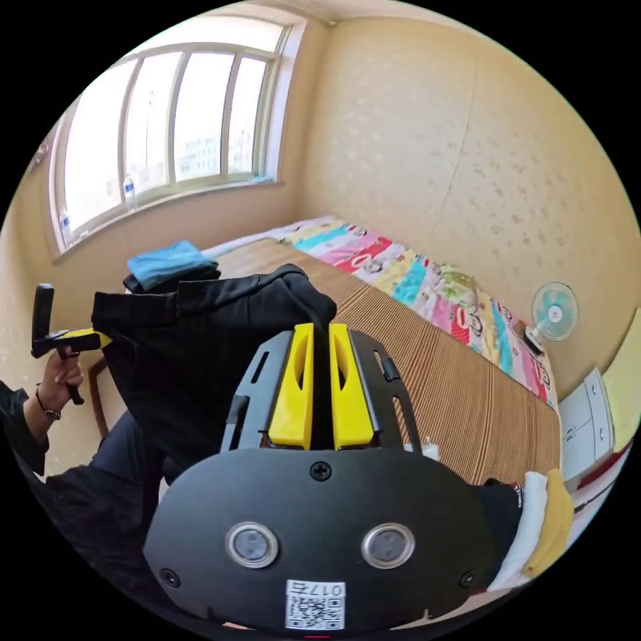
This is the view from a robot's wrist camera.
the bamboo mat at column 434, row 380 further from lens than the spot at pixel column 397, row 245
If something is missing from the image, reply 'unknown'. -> no
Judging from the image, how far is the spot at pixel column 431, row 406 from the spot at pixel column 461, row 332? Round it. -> approximately 51cm
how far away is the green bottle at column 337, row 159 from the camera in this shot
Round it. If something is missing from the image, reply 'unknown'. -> unknown
